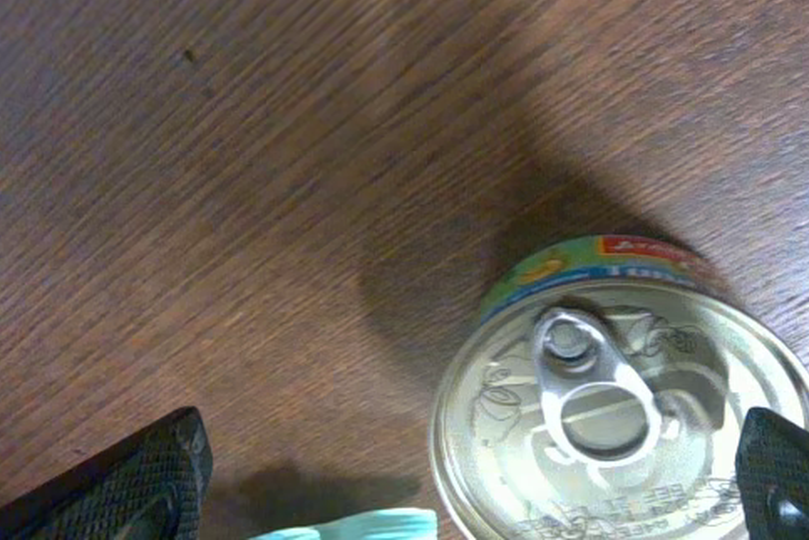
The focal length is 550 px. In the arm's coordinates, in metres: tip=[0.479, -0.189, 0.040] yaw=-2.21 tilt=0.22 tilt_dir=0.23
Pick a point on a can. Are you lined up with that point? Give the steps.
Can: pixel (612, 369)
Going straight down, the gripper lands at: (484, 402)
Offset right in the picture ~ 0.022 m
Offset up in the picture ~ 0.010 m
Picture right, in the arm's axes = (cos(yaw), sin(yaw)) = (cos(-2.21), sin(-2.21)) = (-0.597, -0.803)
Picture up, in the arm's axes = (-sin(yaw), cos(yaw)) = (0.803, -0.597)
Move = offset right * picture right + offset up * picture up = 0.022 * (-0.597, -0.803) + 0.010 * (0.803, -0.597) = (-0.005, -0.024) m
New position = tip + move = (0.479, -0.189) + (-0.005, -0.024) = (0.474, -0.213) m
Distance to move = sqrt((-0.005)**2 + (-0.024)**2) = 0.025 m
Lined up (within 0.02 m)? 0.025 >= 0.02, so no
